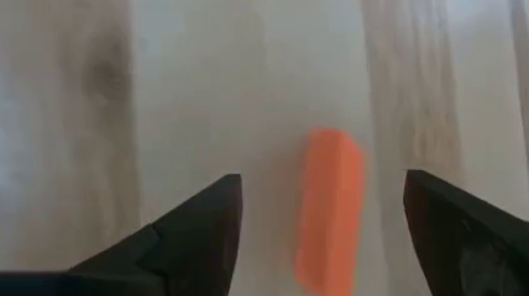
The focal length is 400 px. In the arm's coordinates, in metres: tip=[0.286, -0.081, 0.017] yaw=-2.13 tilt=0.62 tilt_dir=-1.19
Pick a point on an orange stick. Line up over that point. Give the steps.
Orange stick: pixel (334, 217)
Where the gripper would land: (284, 187)
Gap right in the picture ≈ 0.016 m
Gap up in the picture ≈ -0.010 m
Picture right, in the arm's axes = (cos(yaw), sin(yaw)) = (cos(-2.13), sin(-2.13)) = (-0.531, -0.848)
Picture up, in the arm's axes = (-sin(yaw), cos(yaw)) = (0.848, -0.531)
Move = gap right × picture right + gap up × picture up = 0.016 × (-0.531, -0.848) + (-0.010) × (0.848, -0.531) = (-0.017, -0.008) m
Goal = tip + move = (0.286, -0.081) + (-0.017, -0.008) = (0.269, -0.089) m
Distance to move = √((-0.017)² + (-0.008)²) = 0.019 m
Lined up to begin with (within 0.02 m)? 0.019 < 0.02, so yes
